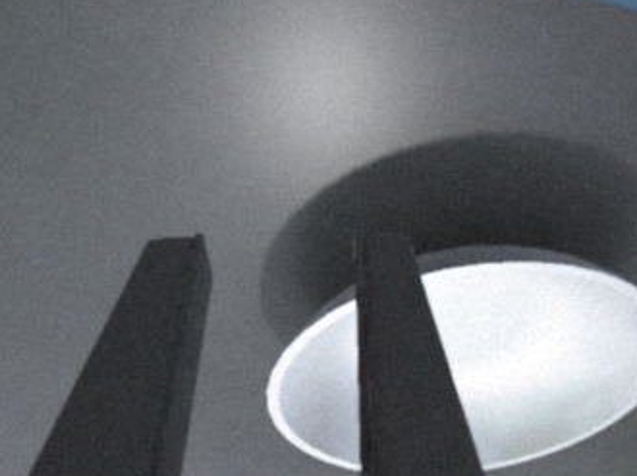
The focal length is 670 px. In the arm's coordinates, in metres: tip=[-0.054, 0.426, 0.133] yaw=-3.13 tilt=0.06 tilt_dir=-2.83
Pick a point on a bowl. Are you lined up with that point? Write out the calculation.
Bowl: at (500, 349)
Going straight down, the gripper lands at: (282, 25)
Error right in the picture ≈ 0.067 m
Error up in the picture ≈ -0.136 m
Picture right, in the arm's axes = (cos(yaw), sin(yaw)) = (cos(-3.13), sin(-3.13)) = (-1.000, -0.012)
Picture up, in the arm's axes = (-sin(yaw), cos(yaw)) = (0.012, -1.000)
Move = error right × picture right + error up × picture up = 0.067 × (-1.000, -0.012) + (-0.136) × (0.012, -1.000) = (-0.069, 0.135) m
New position = tip + move = (-0.054, 0.426) + (-0.069, 0.135) = (-0.123, 0.561) m
Length of the move = √((-0.069)² + 0.135²) = 0.152 m
Lined up (within 0.02 m)? 0.152 ≥ 0.02, so no
